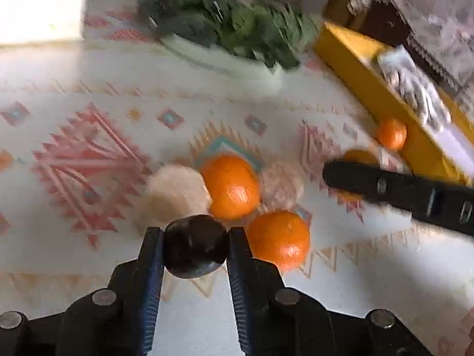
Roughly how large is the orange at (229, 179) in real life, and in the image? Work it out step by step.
Physical size ≈ 3.5 cm
Edges: (223, 154), (239, 218)
Apparent size = sqrt((239 - 223)^2 + (218 - 154)^2) = 66 px
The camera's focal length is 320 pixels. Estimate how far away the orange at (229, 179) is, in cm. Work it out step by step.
Depth = focal length * physical size / apparent size = 320 * 3.5 / 66 = 17.0 cm
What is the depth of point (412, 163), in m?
0.278
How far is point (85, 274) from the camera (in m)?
0.134
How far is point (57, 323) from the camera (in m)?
0.068
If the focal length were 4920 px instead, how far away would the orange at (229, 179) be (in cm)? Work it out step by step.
Depth = focal length * physical size / apparent size = 4920 * 3.5 / 66 = 260.9 cm
